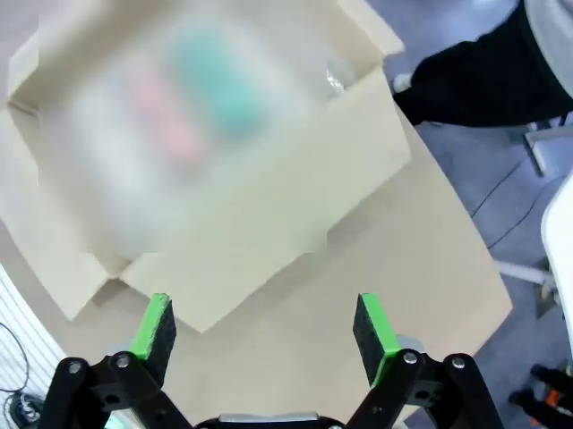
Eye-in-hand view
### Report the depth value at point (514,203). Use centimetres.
approximately 145.7cm

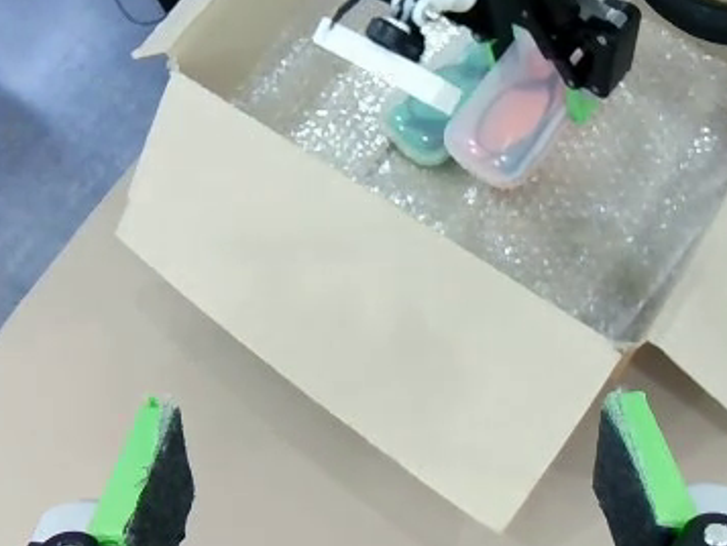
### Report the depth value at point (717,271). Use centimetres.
approximately 36.5cm

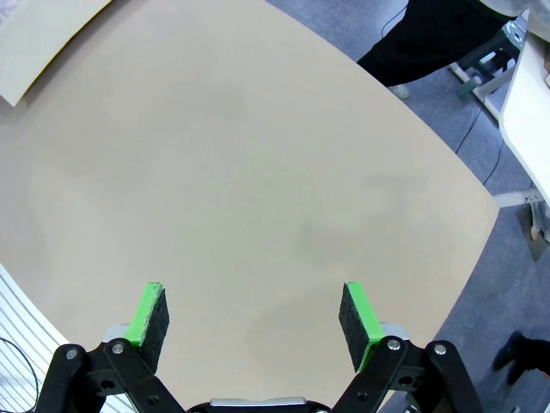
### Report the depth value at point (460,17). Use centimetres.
approximately 65.8cm

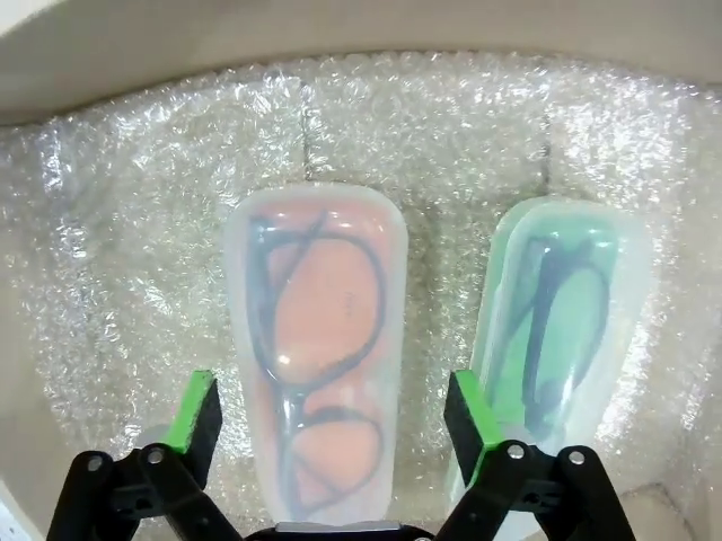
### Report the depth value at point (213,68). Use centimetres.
approximately 12.2cm

